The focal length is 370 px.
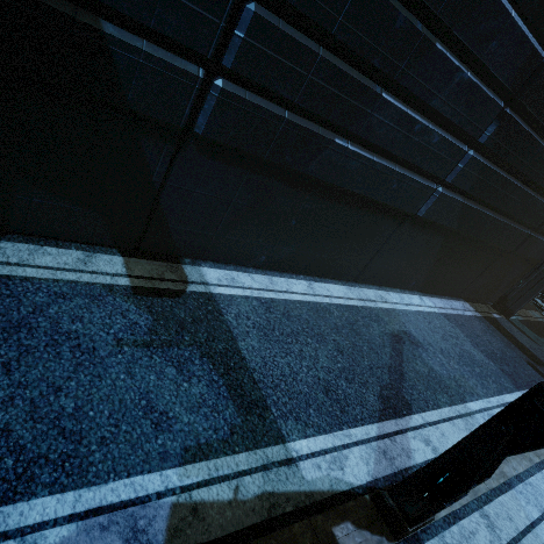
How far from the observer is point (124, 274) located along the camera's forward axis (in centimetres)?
567

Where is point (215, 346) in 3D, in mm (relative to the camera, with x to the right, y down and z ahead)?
(-865, 1125, 5500)

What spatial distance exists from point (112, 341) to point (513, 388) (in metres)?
10.1

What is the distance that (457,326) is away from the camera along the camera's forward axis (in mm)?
11801

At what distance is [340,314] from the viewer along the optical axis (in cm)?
842

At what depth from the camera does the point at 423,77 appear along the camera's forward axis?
6380 millimetres

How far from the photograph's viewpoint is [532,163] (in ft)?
32.1

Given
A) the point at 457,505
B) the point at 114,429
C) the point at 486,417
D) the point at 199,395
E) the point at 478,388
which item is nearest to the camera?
the point at 114,429

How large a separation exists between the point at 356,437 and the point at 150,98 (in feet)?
17.9

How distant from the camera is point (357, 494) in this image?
4.83 metres

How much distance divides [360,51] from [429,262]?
7.28m

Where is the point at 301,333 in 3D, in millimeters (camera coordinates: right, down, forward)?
(519, 1144, 7022)

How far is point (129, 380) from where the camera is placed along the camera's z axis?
168 inches

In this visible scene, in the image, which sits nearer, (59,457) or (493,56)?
(59,457)

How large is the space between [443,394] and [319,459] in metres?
4.23

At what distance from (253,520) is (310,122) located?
17.9 ft

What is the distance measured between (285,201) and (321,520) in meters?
5.02

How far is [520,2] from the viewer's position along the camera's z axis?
656 cm

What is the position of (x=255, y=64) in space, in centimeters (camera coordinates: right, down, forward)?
(-24, -273, 490)

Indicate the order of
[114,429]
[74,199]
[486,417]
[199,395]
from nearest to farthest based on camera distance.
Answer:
1. [114,429]
2. [199,395]
3. [74,199]
4. [486,417]

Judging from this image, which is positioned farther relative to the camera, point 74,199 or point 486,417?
point 486,417

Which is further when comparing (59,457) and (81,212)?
(81,212)

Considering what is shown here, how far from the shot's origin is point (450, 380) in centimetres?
866
